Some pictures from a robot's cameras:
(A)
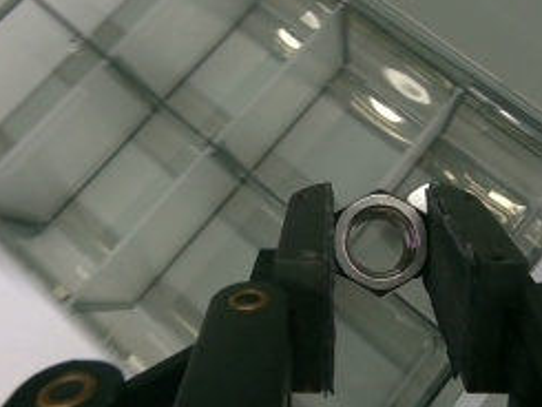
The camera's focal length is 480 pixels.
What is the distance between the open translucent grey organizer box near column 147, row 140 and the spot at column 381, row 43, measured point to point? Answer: That's roughly 4.0 in.
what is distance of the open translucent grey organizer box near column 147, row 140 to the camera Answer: Roughly 7.9 in from the viewpoint.
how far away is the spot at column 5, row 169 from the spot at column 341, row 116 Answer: 4.6 in
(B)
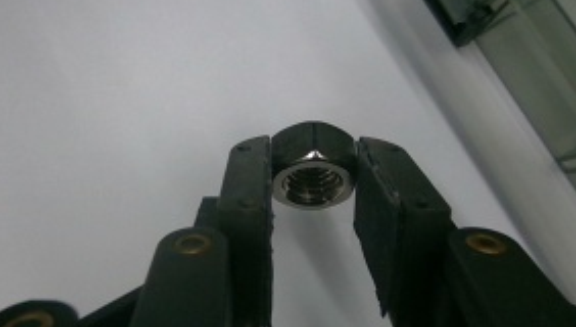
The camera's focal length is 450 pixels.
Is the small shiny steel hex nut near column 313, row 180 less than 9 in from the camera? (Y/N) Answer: Y
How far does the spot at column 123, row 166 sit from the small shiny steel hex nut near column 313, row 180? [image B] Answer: 2.9 in
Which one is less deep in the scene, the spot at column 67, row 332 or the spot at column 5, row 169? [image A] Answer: The closer one is the spot at column 5, row 169.
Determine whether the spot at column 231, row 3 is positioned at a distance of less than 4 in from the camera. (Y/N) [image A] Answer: N
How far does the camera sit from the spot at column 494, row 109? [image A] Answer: About 5.8 in from the camera.
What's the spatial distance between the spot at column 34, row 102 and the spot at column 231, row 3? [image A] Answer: My estimate is 3.6 in.
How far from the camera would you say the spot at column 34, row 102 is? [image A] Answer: About 8.4 in from the camera.
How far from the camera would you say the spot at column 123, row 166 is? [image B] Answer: Its depth is about 5.6 in.
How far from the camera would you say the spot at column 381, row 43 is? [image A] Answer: Estimated at 7.0 in.
